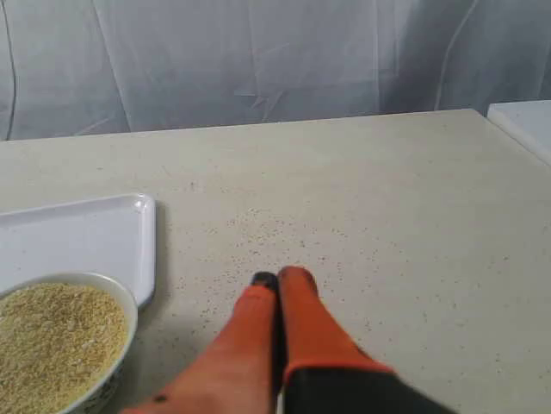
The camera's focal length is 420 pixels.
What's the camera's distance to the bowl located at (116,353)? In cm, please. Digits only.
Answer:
26.3
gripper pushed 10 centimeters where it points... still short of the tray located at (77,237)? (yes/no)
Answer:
Yes
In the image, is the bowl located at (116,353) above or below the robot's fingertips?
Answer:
Below
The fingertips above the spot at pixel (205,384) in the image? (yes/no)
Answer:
Yes
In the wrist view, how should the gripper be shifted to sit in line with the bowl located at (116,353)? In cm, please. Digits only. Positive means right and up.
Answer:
-9.7, -11.3
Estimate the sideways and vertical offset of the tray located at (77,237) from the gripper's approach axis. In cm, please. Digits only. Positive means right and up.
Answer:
-20.2, -12.8
